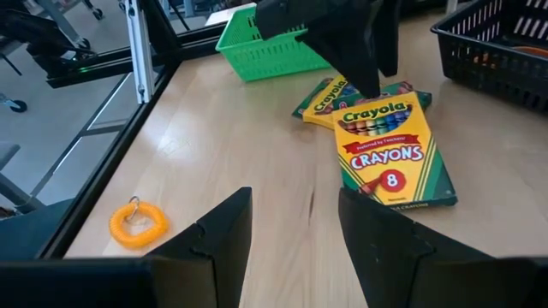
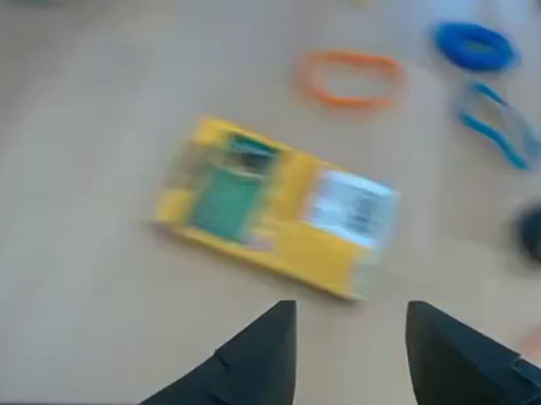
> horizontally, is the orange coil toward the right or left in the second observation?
Right.
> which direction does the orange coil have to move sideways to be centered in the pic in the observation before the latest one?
Right.
